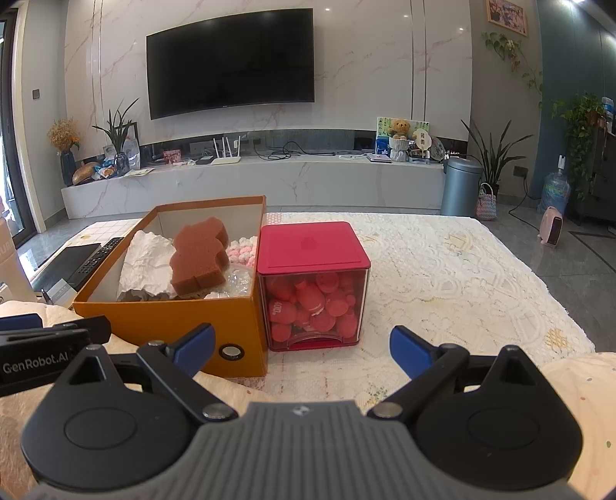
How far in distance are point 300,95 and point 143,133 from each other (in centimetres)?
130.0

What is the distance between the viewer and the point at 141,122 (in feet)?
6.03

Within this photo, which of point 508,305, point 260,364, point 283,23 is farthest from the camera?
point 283,23

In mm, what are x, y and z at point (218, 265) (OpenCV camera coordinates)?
(-107, 7, 339)

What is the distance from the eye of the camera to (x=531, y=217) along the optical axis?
1.87 m

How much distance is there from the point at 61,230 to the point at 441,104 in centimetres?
325.0

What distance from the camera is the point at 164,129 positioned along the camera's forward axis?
1.89m

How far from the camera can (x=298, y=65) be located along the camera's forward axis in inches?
61.94

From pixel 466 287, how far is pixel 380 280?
6.31 inches

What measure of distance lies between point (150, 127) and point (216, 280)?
2197mm

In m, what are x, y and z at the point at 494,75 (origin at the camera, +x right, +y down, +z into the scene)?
(1.476, -1.454, 1.551)

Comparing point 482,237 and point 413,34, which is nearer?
point 482,237

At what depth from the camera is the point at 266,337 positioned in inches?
13.25

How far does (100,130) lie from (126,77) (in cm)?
53.1

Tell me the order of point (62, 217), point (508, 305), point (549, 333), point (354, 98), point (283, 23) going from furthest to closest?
point (62, 217) → point (354, 98) → point (283, 23) → point (508, 305) → point (549, 333)

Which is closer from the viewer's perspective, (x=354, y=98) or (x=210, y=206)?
(x=210, y=206)

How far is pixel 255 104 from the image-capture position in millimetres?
1810

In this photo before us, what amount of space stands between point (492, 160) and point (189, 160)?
7.531ft

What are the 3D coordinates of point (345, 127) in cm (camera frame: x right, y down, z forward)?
(27.5, -94.2, 189.6)

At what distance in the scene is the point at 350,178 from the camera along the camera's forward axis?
184.0 centimetres

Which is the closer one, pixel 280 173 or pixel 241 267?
pixel 241 267

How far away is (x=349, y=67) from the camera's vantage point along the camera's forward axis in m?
1.65

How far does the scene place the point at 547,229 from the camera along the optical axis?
142.7 centimetres
